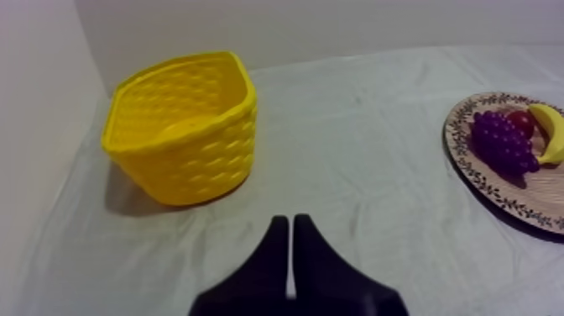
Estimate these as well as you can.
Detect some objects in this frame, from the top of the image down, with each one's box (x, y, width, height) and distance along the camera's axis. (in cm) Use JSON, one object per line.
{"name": "yellow basket", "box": [102, 52, 154, 153], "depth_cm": 53.0}
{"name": "patterned plate", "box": [444, 92, 120, 142], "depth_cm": 31.6}
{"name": "yellow banana", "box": [529, 104, 35, 60], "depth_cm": 37.9}
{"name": "purple grape bunch", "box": [472, 111, 68, 65], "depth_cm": 34.4}
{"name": "red apple", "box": [507, 111, 28, 28], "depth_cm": 37.5}

